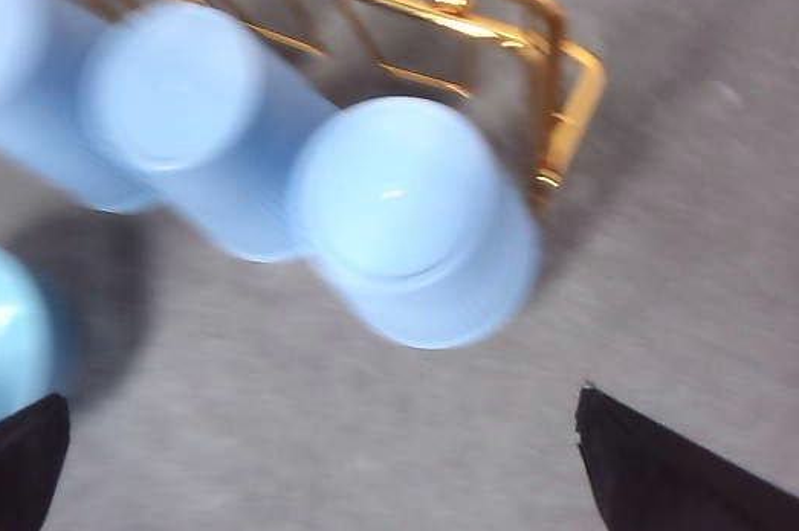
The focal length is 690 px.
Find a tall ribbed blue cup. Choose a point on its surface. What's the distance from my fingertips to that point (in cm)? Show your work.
Where the fingertips would meet: pixel (327, 415), depth ≈ 12.3 cm
Tall ribbed blue cup: pixel (193, 106), depth ≈ 21.3 cm
Ahead = object depth - fingertip depth = 21.3 - 12.3 = 9.0 cm
Right of the fingertips ≈ -4.1 cm
Down from the fingertips ≈ -7.4 cm
Total distance = √(ahead² + right² + down²) = √(9.0² + (-4.1)² + (-7.4)²) = 12.4 cm
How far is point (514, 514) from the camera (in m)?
0.305
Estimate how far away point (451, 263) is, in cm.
18.3
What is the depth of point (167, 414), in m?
0.364
